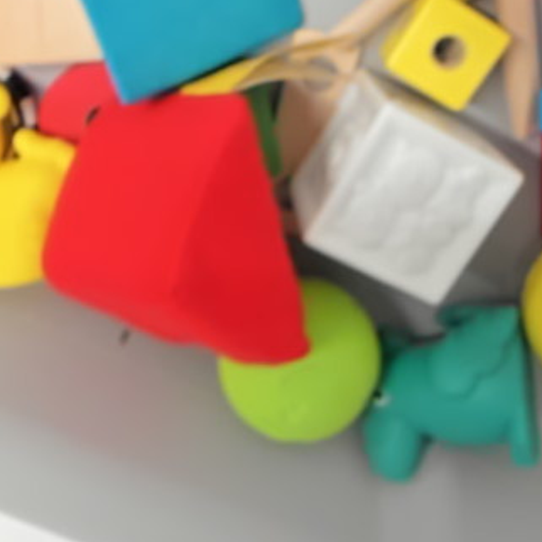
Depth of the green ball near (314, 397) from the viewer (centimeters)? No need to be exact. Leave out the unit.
30
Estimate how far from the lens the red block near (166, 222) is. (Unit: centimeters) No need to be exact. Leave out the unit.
25
